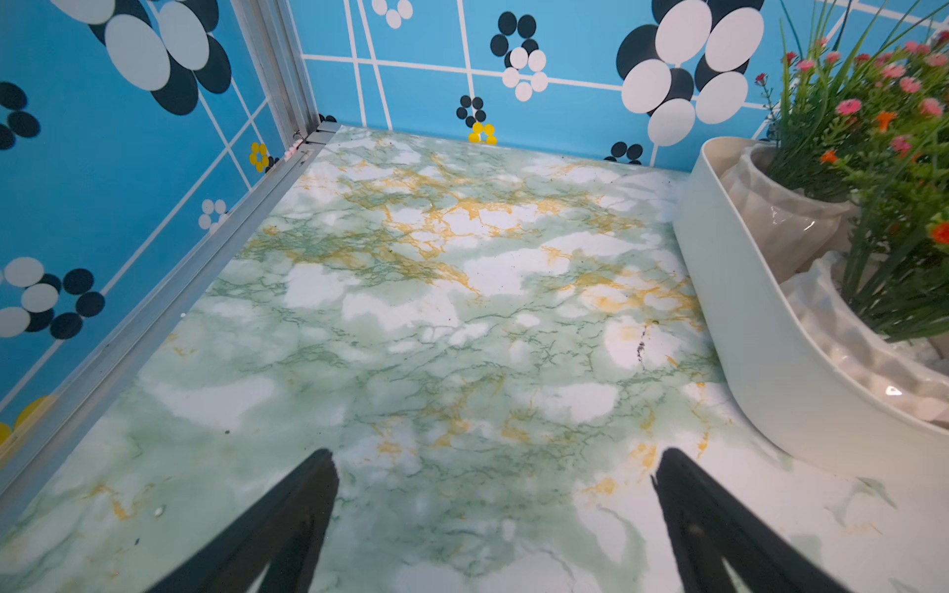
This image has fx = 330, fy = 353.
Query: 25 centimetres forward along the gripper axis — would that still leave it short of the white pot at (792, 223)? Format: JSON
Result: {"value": false}
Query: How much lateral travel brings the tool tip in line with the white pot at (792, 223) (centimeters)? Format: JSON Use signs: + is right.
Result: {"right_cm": 22.6}
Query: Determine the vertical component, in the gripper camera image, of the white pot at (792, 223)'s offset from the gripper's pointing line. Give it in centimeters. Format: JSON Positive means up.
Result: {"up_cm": 1.0}
